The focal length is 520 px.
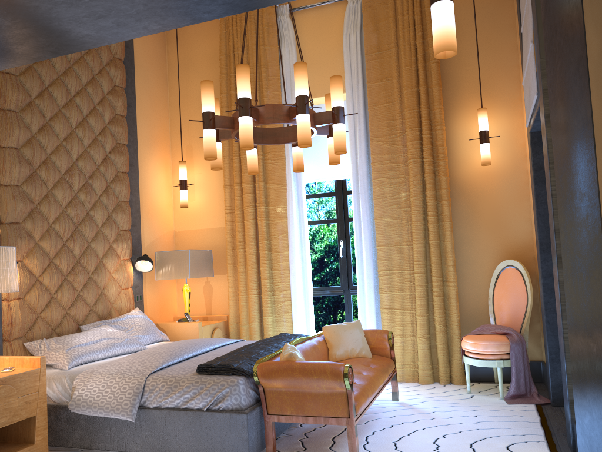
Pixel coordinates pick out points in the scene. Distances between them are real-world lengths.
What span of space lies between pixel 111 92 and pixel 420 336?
12.7 feet

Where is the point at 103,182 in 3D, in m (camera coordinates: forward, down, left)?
(4.96, -0.52, 1.88)

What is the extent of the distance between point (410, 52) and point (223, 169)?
230cm

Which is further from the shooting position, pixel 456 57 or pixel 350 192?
pixel 350 192

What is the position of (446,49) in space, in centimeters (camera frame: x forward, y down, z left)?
(198, -71, -55)

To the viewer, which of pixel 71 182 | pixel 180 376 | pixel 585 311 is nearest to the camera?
pixel 585 311

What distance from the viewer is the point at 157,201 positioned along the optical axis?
19.5ft

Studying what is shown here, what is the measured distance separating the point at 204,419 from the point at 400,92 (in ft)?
11.8

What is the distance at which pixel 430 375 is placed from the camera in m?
4.95

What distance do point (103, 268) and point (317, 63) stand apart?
3070mm

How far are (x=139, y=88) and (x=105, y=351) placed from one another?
3.02 m

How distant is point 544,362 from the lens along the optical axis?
4.79 m

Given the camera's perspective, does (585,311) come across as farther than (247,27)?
No

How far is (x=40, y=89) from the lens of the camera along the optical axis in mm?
4336

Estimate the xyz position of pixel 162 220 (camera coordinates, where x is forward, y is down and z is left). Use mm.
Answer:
(5996, -190, 1593)

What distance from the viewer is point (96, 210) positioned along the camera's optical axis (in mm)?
4852

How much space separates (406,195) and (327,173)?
104cm

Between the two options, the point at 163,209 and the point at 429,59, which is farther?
the point at 163,209

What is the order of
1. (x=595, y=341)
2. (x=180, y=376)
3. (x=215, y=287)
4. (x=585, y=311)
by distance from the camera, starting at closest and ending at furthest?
(x=595, y=341)
(x=585, y=311)
(x=180, y=376)
(x=215, y=287)

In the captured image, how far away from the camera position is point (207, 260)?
18.5ft

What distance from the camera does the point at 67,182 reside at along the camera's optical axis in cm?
458

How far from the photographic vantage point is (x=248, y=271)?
5.61m

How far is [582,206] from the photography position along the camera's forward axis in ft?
3.67
